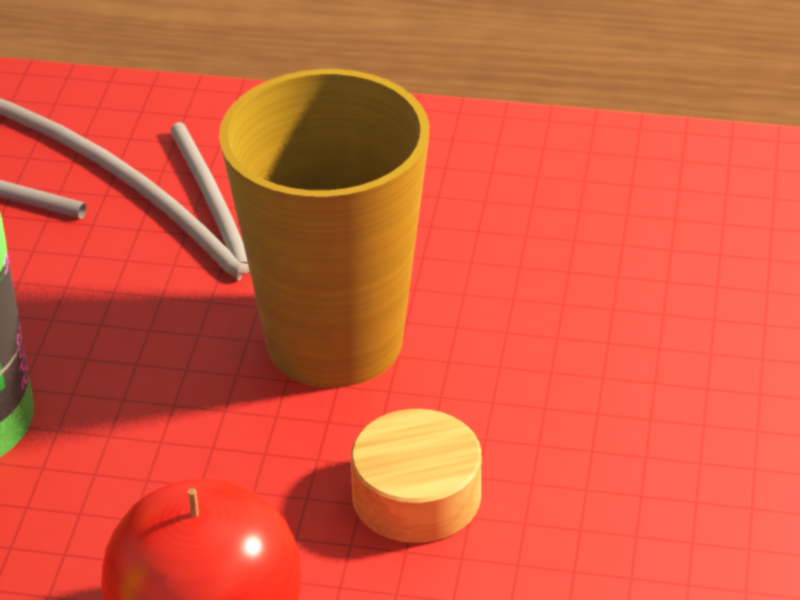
Looking at this photo, what's the depth of the cylinder near column 416, row 475?
A) 733 millimetres
B) 1401 millimetres
C) 2676 millimetres

A

Which one's further back, the point at column 161, row 300 or the point at column 25, row 8?
A) the point at column 161, row 300
B) the point at column 25, row 8

B

Tell me the distance from the viewpoint to the cup near column 332, row 238.
A) 739 millimetres
B) 1445 millimetres

A

The point at column 202, row 497 further away than the point at column 261, row 396?
A) No
B) Yes

A

camera to the point at column 194, row 363 distance pls
A) 506 millimetres
B) 1288 millimetres
C) 317 millimetres
D) 807 millimetres

D

